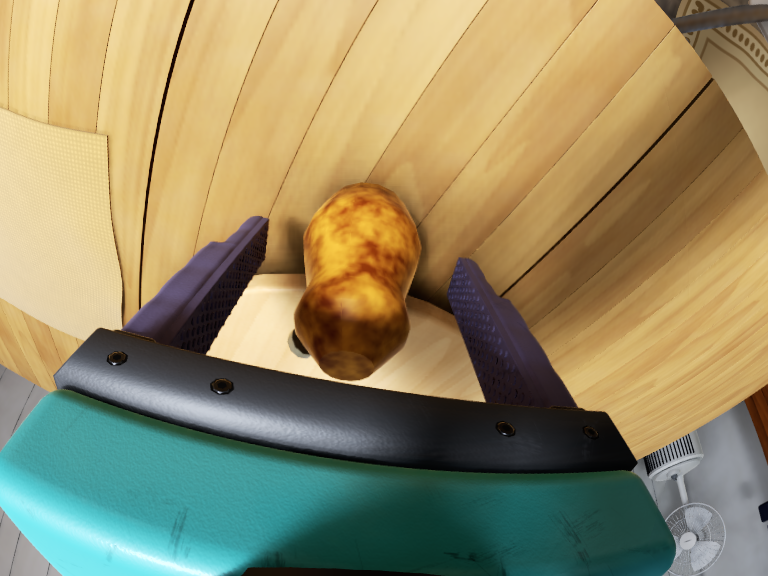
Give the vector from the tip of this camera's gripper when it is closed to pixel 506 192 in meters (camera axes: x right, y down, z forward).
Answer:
(0.085, -0.040, 0.012)

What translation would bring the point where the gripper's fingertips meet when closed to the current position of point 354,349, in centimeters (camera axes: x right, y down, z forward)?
(0.0, 4.1, -5.3)

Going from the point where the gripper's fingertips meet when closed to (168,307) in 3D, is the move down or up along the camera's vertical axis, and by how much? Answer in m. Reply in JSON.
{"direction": "down", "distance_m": 0.022}

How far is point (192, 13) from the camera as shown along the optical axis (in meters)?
0.146

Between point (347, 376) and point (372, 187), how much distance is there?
10.6cm

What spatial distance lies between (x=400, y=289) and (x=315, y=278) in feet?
0.129

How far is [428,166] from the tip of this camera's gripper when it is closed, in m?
0.064

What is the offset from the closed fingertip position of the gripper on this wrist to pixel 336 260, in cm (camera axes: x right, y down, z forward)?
(-0.9, 0.4, -3.1)

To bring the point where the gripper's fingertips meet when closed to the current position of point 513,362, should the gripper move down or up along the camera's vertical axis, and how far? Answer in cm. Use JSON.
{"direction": "down", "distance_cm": 4.2}

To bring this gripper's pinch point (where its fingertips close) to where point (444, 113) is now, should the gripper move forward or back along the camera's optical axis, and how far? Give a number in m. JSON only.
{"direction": "back", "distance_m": 0.020}

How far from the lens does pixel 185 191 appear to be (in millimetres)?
226

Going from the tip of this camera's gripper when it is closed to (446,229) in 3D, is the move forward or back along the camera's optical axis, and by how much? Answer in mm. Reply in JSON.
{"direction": "forward", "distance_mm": 34}

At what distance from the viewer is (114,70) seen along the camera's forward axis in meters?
0.163

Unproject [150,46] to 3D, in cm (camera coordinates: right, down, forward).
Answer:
(-12.7, -13.2, 15.6)

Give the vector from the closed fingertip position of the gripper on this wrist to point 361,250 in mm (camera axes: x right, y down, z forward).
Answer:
(2, -1, -30)

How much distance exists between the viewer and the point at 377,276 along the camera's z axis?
6.68 inches

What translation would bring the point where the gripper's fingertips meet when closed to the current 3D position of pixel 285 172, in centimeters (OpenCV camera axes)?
(-4.6, -5.1, 0.9)

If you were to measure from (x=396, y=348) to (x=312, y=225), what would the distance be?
0.078 metres

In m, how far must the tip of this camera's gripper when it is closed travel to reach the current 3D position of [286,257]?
0.080

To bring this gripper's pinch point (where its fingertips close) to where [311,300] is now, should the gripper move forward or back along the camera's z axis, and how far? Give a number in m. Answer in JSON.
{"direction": "back", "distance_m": 0.046}
